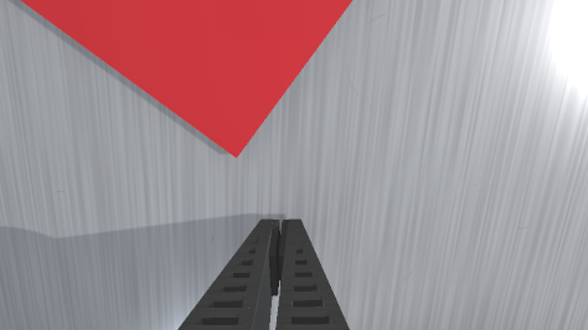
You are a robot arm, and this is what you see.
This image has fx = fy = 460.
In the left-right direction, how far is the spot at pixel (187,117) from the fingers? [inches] My estimate is 1.0 in to the left.
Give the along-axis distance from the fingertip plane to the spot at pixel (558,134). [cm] About 0.6 cm.
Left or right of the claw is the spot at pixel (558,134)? Going by the photo, right.
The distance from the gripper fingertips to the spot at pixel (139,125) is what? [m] My estimate: 0.057 m.
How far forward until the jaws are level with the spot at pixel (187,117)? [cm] 0.6 cm.
